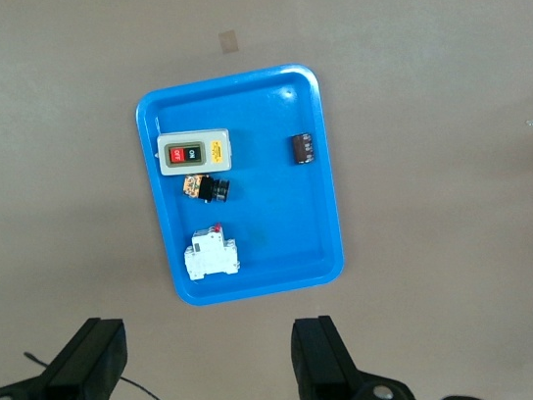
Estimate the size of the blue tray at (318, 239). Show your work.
Physical size ≈ 33.0 cm
Edge pixels: (222, 77), (263, 294)
Apparent size = √((263 − 222)² + (294 − 77)²) = 221 px
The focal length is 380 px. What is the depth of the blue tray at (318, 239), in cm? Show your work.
Distance = focal length × physical size ÷ apparent size = 380 × 33.0 ÷ 221 = 56.7 cm
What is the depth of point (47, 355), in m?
0.644
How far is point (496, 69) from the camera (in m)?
0.553
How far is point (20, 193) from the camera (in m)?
0.591
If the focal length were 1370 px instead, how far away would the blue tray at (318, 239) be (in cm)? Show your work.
Distance = focal length × physical size ÷ apparent size = 1370 × 33.0 ÷ 221 = 204.6 cm
